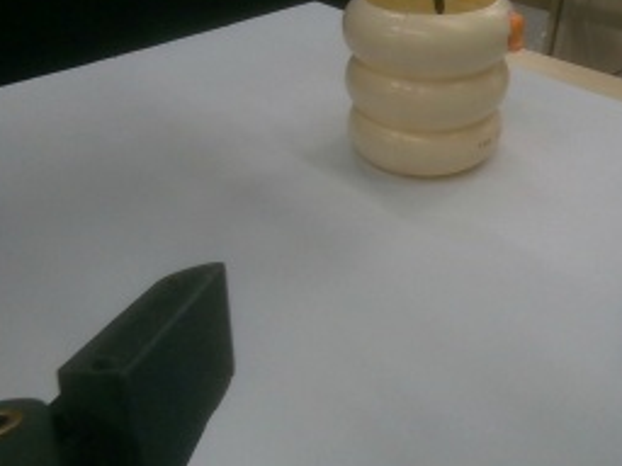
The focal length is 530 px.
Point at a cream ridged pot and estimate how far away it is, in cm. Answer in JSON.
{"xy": [426, 69], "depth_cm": 28.7}
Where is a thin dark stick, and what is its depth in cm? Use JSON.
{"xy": [440, 1], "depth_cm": 31.7}
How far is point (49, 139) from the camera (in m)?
0.376
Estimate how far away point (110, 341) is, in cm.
7.2
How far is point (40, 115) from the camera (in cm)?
40.5
